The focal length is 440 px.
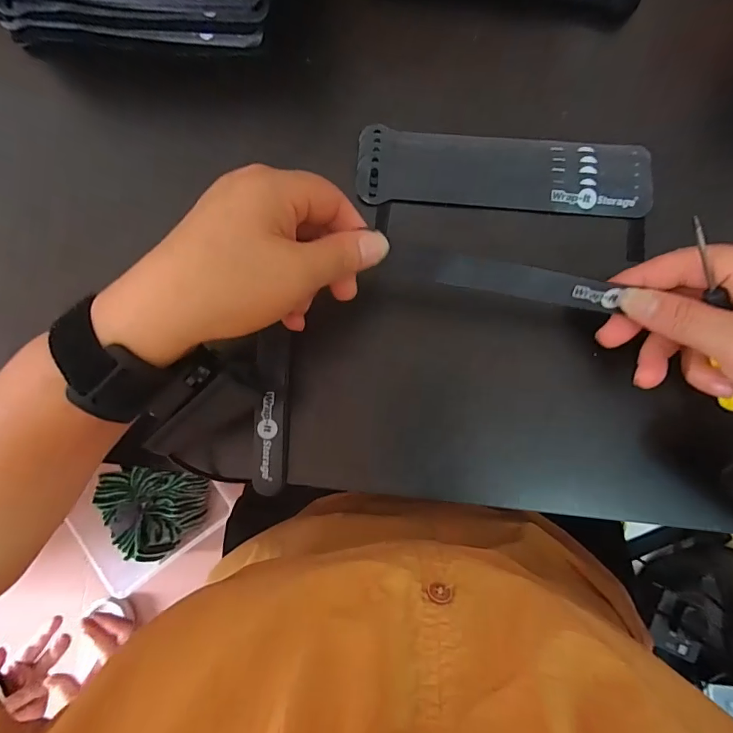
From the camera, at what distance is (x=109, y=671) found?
0.220 metres

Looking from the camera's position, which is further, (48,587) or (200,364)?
(48,587)

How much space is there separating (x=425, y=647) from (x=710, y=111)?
18.96 inches

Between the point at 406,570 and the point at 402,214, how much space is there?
0.233m

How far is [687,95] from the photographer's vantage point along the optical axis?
0.383 metres

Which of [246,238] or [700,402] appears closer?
[246,238]

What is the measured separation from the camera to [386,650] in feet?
0.677

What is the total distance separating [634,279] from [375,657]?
241 mm

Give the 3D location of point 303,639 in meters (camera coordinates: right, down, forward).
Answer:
(-0.029, 0.126, 0.207)

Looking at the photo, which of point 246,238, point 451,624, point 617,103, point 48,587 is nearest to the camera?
point 246,238

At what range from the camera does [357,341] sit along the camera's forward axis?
14.06 inches

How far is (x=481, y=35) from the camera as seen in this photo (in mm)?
321

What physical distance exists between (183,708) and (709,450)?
0.322 meters

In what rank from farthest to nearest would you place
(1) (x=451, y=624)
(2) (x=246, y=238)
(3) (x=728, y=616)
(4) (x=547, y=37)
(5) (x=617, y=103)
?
(3) (x=728, y=616)
(5) (x=617, y=103)
(4) (x=547, y=37)
(1) (x=451, y=624)
(2) (x=246, y=238)

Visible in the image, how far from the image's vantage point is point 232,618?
8.81 inches

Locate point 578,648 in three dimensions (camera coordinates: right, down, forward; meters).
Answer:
(0.097, 0.129, 0.202)

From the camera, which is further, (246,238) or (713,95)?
(713,95)

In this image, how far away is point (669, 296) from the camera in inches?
9.40

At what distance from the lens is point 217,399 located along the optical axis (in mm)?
238

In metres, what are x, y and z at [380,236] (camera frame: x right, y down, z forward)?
(0.008, -0.072, 0.242)

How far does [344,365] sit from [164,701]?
234mm

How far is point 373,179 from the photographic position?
307 millimetres

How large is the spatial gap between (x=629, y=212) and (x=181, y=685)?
1.217 feet
